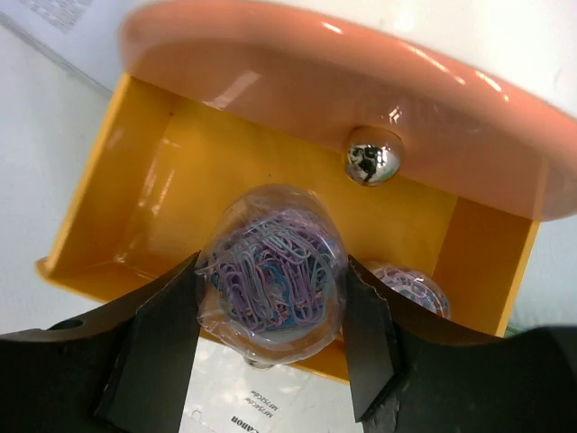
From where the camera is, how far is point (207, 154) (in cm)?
22.9

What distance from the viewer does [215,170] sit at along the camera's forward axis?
0.230m

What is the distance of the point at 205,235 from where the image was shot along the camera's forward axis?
229 mm

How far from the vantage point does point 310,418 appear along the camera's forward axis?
33.7cm

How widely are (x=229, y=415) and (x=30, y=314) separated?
199 millimetres

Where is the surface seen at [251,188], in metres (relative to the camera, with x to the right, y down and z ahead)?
(-0.025, -0.022, 0.232)

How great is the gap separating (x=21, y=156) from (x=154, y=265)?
0.189 m

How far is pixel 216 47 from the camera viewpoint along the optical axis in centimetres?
10.5

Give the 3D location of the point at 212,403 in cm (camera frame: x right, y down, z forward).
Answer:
(-7.0, 16.6, 32.0)

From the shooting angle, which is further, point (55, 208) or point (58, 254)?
point (55, 208)

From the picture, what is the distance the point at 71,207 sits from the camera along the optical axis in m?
0.153

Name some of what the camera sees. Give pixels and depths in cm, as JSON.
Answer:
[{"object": "drawer", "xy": [153, 195], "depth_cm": 22.6}]

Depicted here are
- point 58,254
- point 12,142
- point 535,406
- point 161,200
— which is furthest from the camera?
point 12,142

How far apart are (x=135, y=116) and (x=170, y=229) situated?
3.04 inches

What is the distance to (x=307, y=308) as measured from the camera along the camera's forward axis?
0.404ft

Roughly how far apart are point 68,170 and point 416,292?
30.2 cm

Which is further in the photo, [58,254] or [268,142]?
[268,142]

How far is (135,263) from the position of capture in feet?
0.736
